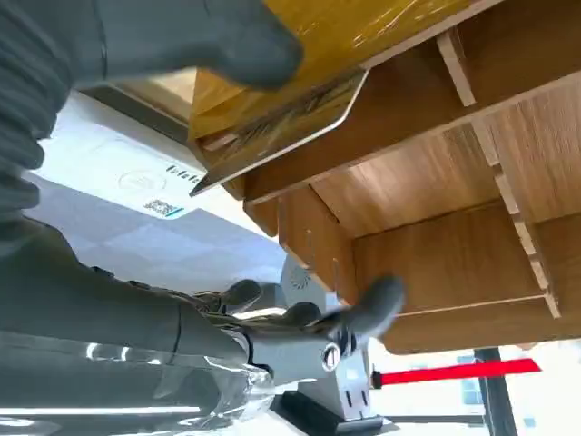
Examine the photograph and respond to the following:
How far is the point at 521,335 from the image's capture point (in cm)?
19.4

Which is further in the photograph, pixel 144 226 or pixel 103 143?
pixel 144 226

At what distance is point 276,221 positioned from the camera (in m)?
0.190

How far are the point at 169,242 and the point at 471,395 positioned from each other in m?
2.627

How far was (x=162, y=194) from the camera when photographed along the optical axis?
0.910 feet

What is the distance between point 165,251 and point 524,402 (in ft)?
9.306

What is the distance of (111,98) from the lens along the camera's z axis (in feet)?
0.702

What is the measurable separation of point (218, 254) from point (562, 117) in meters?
2.655

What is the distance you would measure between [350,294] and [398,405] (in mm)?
3705

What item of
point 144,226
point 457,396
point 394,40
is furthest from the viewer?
point 457,396

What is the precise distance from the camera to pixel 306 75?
13.2cm

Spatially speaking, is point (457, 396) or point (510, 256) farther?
point (457, 396)

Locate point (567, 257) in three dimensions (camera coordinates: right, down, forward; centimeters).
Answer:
(14.1, 2.0, 19.3)

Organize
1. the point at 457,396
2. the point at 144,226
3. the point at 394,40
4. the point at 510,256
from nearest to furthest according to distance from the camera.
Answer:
1. the point at 394,40
2. the point at 510,256
3. the point at 144,226
4. the point at 457,396

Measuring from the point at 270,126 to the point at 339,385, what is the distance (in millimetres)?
1219

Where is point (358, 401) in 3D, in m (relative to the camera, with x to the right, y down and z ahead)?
(0.218, 0.591, 1.250)

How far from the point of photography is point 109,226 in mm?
2284

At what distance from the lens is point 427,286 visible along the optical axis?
207 millimetres

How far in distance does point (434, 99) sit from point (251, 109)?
65 mm

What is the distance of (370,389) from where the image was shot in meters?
1.361

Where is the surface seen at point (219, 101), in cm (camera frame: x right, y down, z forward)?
(-2.8, -4.7, 15.8)

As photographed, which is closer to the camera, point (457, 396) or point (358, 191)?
point (358, 191)

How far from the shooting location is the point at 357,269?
23.8 cm
